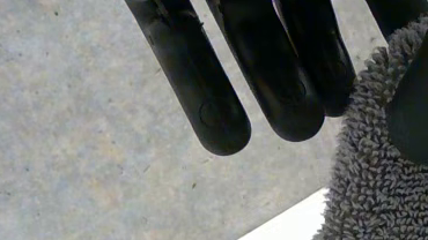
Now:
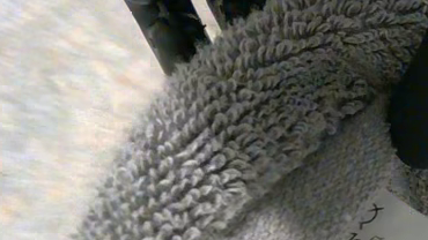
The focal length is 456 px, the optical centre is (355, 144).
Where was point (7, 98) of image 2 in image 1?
[150, 109]
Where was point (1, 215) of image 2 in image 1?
[104, 198]
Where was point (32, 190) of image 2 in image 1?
[135, 187]
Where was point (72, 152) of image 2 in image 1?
[177, 168]
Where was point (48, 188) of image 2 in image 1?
[146, 190]
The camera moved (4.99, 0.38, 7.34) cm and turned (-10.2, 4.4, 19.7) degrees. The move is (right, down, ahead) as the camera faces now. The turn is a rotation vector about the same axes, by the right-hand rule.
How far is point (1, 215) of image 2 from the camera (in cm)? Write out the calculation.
In image 1: (104, 198)
Lens distortion: small
Corrected for the turn = (104, 198) rotated by (10.2, -4.4, -19.7) degrees = (84, 208)
Disparity in x = 84 - 1 = 83 px
Pixels from centre = 84 - 355 = -271 px
Depth = (focal length · move right - pixels from centre · move ahead) / disparity = (456 · 4.99 - (-271) · 7.34) / 83 = (2275.44 - (-1989.14)) / 83 = 4264.58 / 83 = 51.4 cm
